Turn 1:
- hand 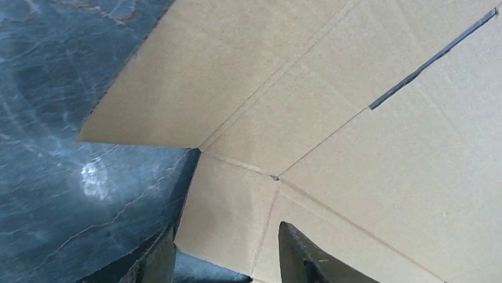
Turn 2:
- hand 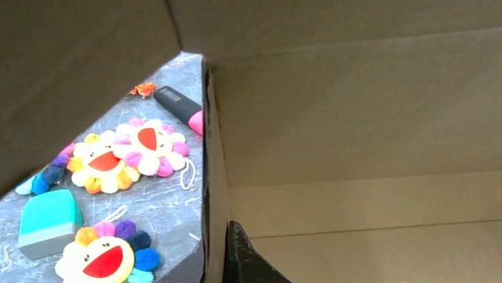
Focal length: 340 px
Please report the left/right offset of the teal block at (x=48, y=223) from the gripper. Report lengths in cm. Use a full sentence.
The sideways correction needed to align the end effector with the teal block at (x=48, y=223) is 14.0 cm left.
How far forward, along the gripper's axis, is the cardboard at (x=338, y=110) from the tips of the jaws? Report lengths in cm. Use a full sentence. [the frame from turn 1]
The forward offset of the cardboard at (x=338, y=110) from the gripper's fingertips along the tool axis is 6.5 cm.
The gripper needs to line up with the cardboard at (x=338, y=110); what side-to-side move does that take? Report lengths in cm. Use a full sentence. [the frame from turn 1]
For the fingers to line up with the cardboard at (x=338, y=110), the hand should shift 5.9 cm right.
